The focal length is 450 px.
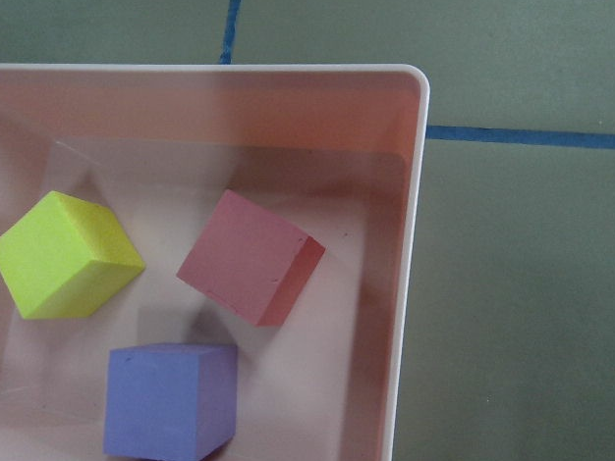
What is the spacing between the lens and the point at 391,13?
34.4 cm

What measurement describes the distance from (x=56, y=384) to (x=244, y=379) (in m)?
0.155

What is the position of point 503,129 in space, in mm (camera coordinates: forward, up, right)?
(310, 69, 134)

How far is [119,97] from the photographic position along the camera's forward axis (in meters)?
0.301

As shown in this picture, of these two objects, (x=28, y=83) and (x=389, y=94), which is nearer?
(x=389, y=94)

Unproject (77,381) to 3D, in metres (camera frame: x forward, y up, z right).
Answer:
(0.348, -0.116, -0.176)

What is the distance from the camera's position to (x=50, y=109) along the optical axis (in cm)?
33.9

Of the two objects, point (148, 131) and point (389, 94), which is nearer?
point (389, 94)

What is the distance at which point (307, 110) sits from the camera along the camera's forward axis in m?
0.279

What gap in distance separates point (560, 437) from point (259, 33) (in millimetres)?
355

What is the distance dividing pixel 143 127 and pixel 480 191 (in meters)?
0.251

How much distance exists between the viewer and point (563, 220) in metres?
0.292

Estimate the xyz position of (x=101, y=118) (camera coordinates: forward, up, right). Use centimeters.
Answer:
(34.1, 8.5, -15.5)

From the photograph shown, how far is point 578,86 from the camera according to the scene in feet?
0.998

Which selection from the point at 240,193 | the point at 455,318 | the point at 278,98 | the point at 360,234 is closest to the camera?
the point at 278,98

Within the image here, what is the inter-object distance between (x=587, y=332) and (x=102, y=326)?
33.8cm

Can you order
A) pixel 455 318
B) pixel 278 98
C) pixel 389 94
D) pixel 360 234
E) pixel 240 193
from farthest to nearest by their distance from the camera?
pixel 240 193 → pixel 360 234 → pixel 455 318 → pixel 278 98 → pixel 389 94

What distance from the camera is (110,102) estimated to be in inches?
12.23

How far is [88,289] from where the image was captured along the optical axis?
321 mm

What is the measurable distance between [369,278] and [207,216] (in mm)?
132

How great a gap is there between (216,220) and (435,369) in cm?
16.9

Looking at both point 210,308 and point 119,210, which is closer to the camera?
point 210,308

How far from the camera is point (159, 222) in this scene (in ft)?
1.166
